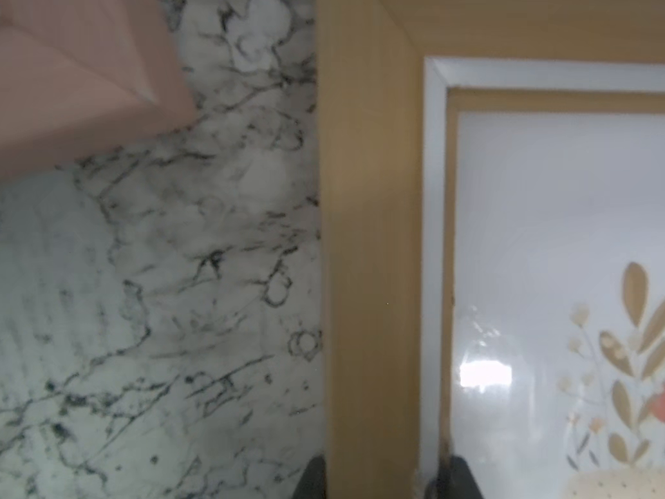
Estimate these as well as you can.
<question>depth from camera for the point at x=561, y=397
In inches, please.</question>
<answer>3.6 inches.</answer>
<question>I want to know how far the point at x=232, y=415 is from the camera. In inches, please.</question>
<answer>3.8 inches.</answer>
<question>Is the point at x=608, y=413 nearer to the camera than the point at x=0, y=78, or the other way round?</question>
<answer>The point at x=0, y=78.</answer>
<question>More than 2 inches between the camera and the point at x=4, y=394?</question>
<answer>Yes.</answer>
